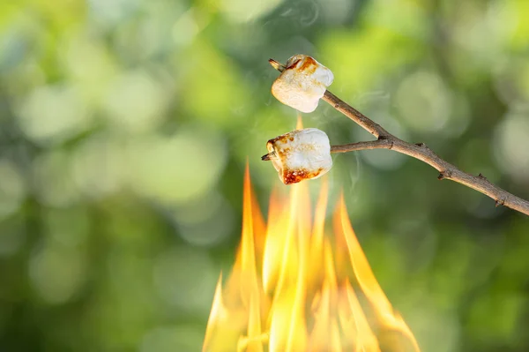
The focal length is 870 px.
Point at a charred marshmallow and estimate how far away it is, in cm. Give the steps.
Location: (301, 154)
Opposite edges: (270, 159), (330, 150)
Apparent span = sqrt((330 - 270)**2 + (159 - 150)**2) = 61 px
Physical span ~ 3.0 cm
Distance = focal length * physical span / apparent span = 870 * 3.0 / 61 = 42.8 cm
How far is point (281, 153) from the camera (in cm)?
42.9
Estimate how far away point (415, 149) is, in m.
0.47
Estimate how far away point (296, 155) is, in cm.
43.1
